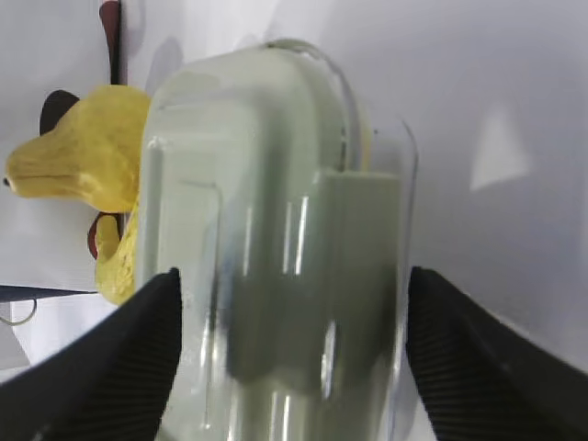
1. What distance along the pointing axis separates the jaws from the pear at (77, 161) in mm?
133 millimetres
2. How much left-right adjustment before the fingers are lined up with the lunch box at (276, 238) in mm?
4 millimetres to the left
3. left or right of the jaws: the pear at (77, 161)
Left
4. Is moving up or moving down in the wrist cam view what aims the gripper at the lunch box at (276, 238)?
Up
